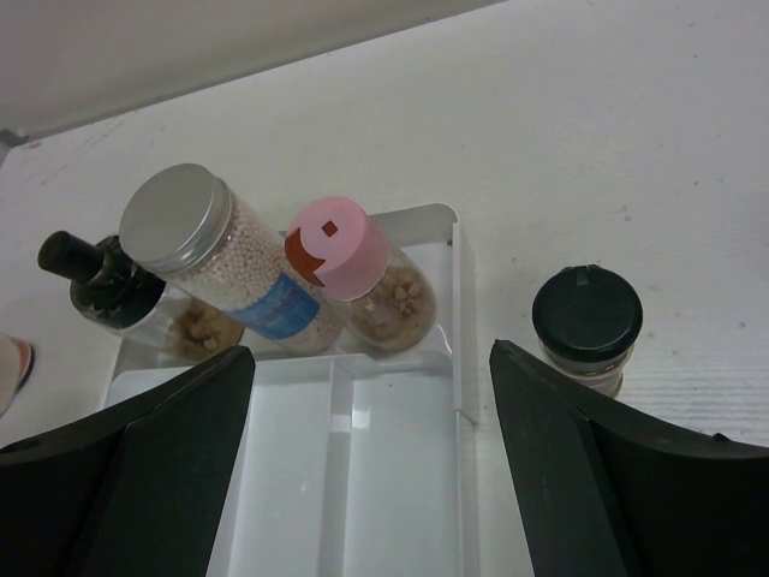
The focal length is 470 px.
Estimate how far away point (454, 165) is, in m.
0.370
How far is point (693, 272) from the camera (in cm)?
27.5
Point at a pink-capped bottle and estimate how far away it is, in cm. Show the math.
Pixel: (380, 293)
Endpoints: (332, 302), (392, 245)
Size in the image = √((392 - 332)² + (302 - 245)²) = 83 px
Real size ≈ 4.5 cm
Distance = focal length × real size / size in the image = 470 × 4.5 / 83 = 25.5 cm
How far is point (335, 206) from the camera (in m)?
0.247
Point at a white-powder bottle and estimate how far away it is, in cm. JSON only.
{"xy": [188, 228], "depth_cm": 21.7}
